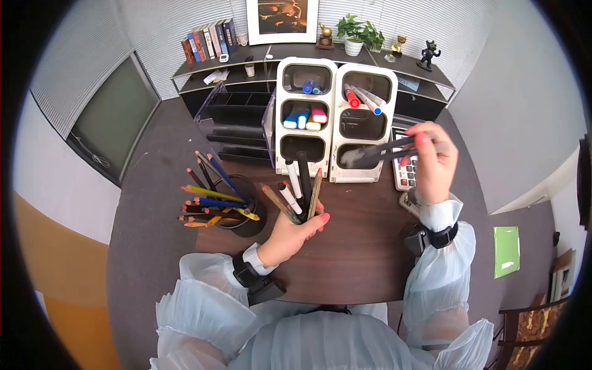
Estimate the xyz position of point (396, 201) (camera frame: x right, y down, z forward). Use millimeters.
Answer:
(206, 42, 384)

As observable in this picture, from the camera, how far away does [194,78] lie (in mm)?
1164

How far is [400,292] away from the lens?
11.57 inches

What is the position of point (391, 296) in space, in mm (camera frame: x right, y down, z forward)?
(171, 223, 292)

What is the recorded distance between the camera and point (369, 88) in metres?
0.352

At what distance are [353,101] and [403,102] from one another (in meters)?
2.236

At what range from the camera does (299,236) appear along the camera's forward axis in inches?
10.87

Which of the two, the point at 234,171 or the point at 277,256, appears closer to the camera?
the point at 277,256

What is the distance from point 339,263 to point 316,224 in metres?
0.110

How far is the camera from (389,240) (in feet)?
1.123

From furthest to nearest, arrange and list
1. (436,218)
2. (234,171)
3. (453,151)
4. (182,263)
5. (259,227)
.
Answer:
(234,171), (259,227), (182,263), (436,218), (453,151)

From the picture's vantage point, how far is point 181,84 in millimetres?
1163

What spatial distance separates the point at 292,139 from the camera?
39.6cm

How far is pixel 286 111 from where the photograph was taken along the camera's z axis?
401 millimetres

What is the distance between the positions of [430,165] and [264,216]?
29.5 centimetres

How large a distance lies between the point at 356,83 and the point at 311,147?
17.4 centimetres

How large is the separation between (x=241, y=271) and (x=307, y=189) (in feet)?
0.539

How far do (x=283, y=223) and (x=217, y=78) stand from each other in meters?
1.289

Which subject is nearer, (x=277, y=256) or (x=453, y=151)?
(x=453, y=151)

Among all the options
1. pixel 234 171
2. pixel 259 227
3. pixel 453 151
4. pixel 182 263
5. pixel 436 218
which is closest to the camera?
pixel 453 151

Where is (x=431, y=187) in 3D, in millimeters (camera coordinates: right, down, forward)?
(153, 6, 190)

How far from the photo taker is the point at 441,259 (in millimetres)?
225

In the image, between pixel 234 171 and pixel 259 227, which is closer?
pixel 259 227
